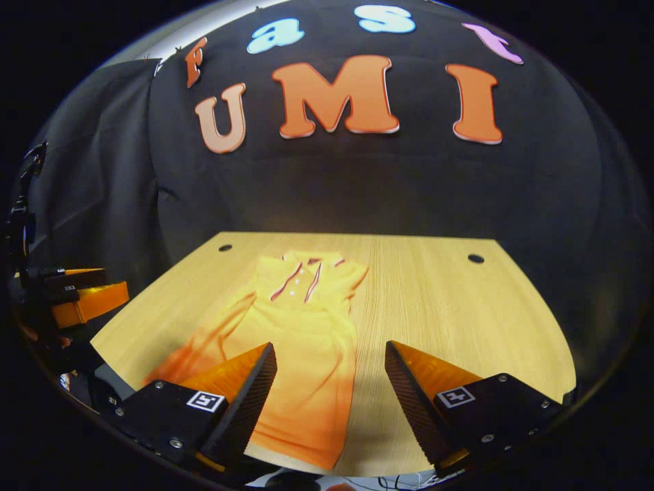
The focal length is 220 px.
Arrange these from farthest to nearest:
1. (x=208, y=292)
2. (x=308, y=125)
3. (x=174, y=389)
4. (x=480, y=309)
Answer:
(x=308, y=125) → (x=208, y=292) → (x=480, y=309) → (x=174, y=389)

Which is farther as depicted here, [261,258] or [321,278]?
[261,258]

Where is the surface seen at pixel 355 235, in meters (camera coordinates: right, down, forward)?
(0.101, -0.039, 0.755)

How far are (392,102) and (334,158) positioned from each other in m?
0.270

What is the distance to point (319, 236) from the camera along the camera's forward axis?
77.2 cm

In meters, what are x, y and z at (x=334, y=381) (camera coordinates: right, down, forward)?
(0.011, 0.208, 0.243)

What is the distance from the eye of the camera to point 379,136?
54.6 centimetres

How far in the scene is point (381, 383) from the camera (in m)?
0.241

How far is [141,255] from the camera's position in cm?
71.6

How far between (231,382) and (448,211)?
0.732 meters

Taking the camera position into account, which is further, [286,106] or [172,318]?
[286,106]

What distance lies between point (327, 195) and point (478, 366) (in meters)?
0.661

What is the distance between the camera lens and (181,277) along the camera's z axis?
0.546 m

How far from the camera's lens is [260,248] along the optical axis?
0.702 m

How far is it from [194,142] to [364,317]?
899 millimetres

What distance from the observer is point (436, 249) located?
0.613m

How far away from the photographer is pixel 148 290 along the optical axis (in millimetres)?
478

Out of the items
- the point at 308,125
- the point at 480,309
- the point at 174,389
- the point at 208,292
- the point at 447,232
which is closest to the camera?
the point at 174,389

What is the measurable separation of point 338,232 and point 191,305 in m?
0.544

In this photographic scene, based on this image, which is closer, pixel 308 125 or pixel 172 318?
pixel 172 318

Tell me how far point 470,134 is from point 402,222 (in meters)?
0.407

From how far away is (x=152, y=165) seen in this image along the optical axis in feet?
2.204

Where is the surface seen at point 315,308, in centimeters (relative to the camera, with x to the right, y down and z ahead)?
(-2.2, 14.2, 41.9)
